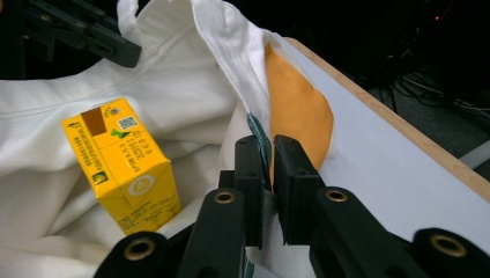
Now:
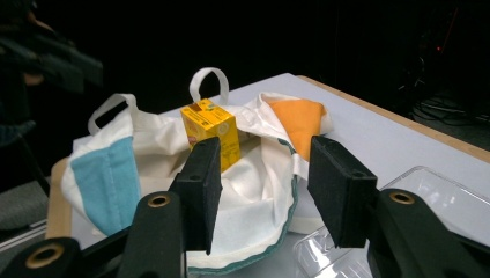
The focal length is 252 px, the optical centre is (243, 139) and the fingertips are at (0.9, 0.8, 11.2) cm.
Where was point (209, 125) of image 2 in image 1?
[109, 183]
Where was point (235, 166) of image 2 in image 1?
[167, 228]
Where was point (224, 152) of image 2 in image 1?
[148, 214]
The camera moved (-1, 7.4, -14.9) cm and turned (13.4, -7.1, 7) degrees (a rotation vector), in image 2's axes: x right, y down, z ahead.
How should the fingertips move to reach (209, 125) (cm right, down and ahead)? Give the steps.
Same point in image 1: (109, 183)
Lens distortion: small
Without the rotation = (109, 183) rotated by (-13.4, 7.1, -7) degrees = (148, 258)
Disparity in y = 258 - 125 = 133 px
Pixels from centre = 258 - 139 = 119 px
Depth = (focal length × move down - pixels from centre × move ahead) / disparity = (252 × 7.4 - 119 × (-14.9)) / 133 = (1864.8 - (-1773.1)) / 133 = 3637.9 / 133 = 27.4 cm
Right of the camera = (x - centre x) × depth / focal length = (209 - 243) × 27.4 / 252 = -3.7 cm
Down from the camera = (y - centre y) × depth / focal length = (125 - 139) × 27.4 / 252 = -1.5 cm
From the fingertips = (right, down, depth) - fingertips = (-3.7, -1.5, 27.4) - (0.9, 0.8, 11.2) = (-4.6, -2.3, 16.2) cm
Between the fingers? no
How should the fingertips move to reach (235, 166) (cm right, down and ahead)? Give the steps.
Same point in image 1: (167, 228)
Lens distortion: small
Without the rotation = (167, 228) rotated by (-13.4, 7.1, -7) degrees = (209, 306)
Disparity in y = 306 - 166 = 140 px
Pixels from centre = 306 - 139 = 167 px
Depth = (focal length × move down - pixels from centre × move ahead) / disparity = (252 × 7.4 - 167 × (-14.9)) / 140 = (1864.8 - (-2488.3)) / 140 = 4353.1 / 140 = 31.1 cm
Right of the camera = (x - centre x) × depth / focal length = (235 - 243) × 31.1 / 252 = -1.0 cm
Down from the camera = (y - centre y) × depth / focal length = (166 - 139) × 31.1 / 252 = 3.3 cm
From the fingertips = (right, down, depth) - fingertips = (-1.0, 3.3, 31.1) - (0.9, 0.8, 11.2) = (-1.9, 2.5, 19.9) cm
Between the fingers? no
